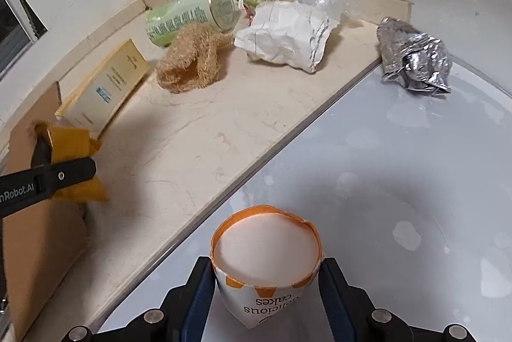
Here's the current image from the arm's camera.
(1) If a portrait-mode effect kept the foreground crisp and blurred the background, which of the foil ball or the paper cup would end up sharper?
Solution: the paper cup
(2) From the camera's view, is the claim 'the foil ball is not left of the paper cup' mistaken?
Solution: no
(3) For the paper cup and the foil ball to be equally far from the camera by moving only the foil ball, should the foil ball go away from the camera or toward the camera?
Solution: toward the camera
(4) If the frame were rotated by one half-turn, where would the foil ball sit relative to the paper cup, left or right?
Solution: left
